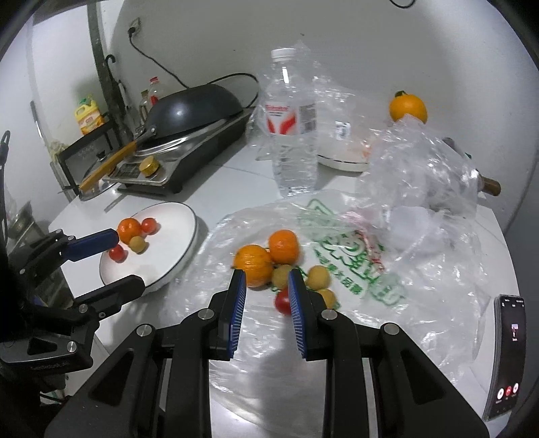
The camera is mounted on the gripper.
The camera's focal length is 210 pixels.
For my depth test, please say which of the white plate at (171, 247) and the smaller orange at (283, 241) is the farther object.
For the white plate at (171, 247) versus the smaller orange at (283, 241), the deeper object is the white plate.
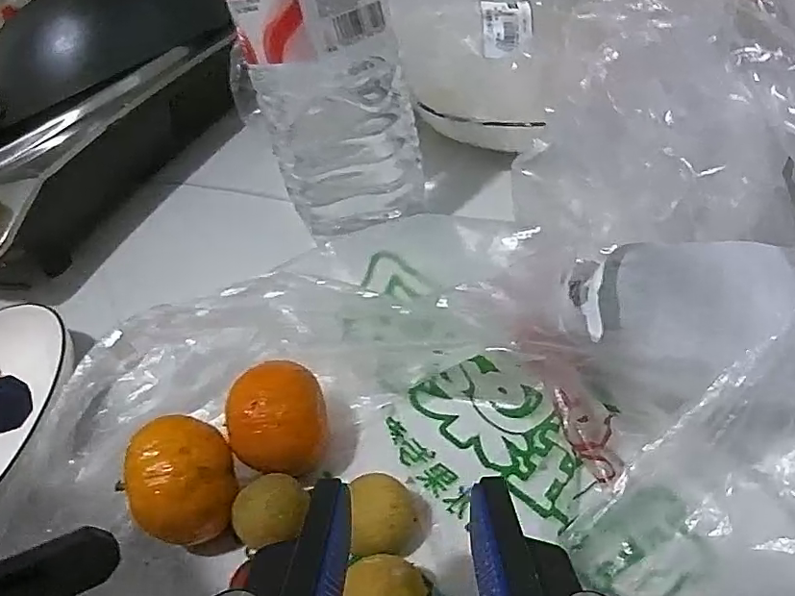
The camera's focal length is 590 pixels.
For my depth test, please say which of the smaller orange at (275, 406) and the small yellow-green fruit at (382, 592) is the farther object.
For the smaller orange at (275, 406) versus the small yellow-green fruit at (382, 592), the deeper object is the smaller orange.
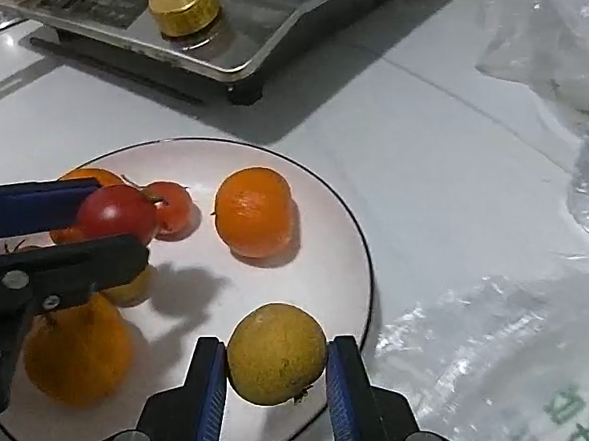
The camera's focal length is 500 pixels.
For my depth test, please say which of the yellow-brown round fruit at (279, 342) and the plate at (203, 288) is the farther object.
For the yellow-brown round fruit at (279, 342) versus the plate at (203, 288), the deeper object is the plate.
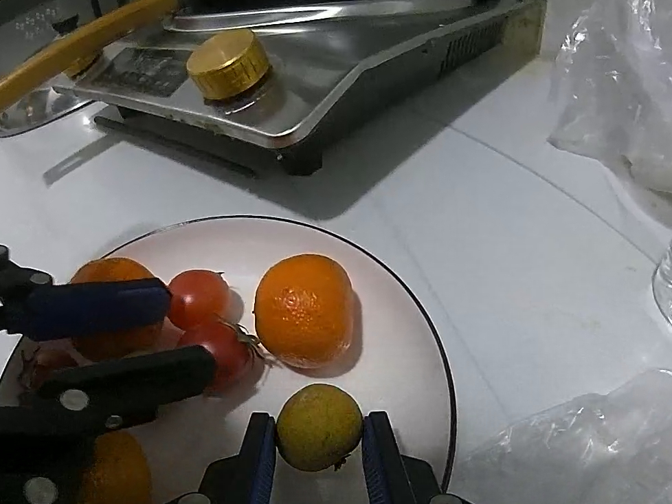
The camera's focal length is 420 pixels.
For my depth test, please say which of the yellow-brown round fruit at (321, 417) and the orange at (306, 296) is the farther object.
For the yellow-brown round fruit at (321, 417) versus the orange at (306, 296), the deeper object is the orange.
